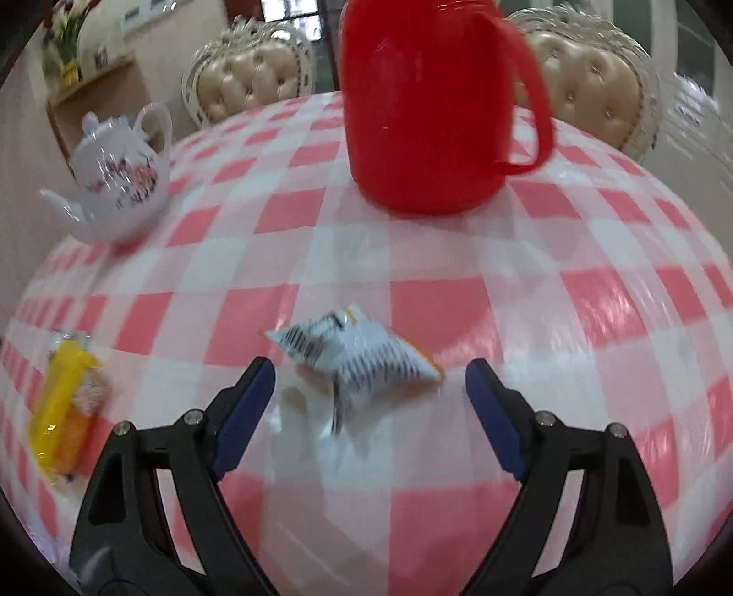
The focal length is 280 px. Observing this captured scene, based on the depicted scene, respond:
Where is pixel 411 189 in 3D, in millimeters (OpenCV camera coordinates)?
(28, -65, 177)

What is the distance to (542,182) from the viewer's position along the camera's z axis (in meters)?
0.211

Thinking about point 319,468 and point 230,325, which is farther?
point 230,325

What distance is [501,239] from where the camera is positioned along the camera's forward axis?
0.169 meters

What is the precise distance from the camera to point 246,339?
0.143m

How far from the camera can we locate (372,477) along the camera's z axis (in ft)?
0.310

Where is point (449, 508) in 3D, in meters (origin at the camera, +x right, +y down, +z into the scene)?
(0.031, 0.086, 0.081)

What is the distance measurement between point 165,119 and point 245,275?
0.263 meters

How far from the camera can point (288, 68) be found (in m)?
0.771

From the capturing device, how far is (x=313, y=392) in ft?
0.397

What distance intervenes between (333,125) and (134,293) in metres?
0.323

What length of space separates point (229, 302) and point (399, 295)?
0.106 metres

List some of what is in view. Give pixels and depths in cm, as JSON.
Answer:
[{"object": "white sachet", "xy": [358, 358], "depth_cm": 10.0}]

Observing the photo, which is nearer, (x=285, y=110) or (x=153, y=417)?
(x=153, y=417)

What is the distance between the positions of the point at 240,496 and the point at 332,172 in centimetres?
25.8

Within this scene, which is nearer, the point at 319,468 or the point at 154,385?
the point at 319,468

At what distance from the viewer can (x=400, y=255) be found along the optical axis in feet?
0.558

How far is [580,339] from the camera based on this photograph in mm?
117
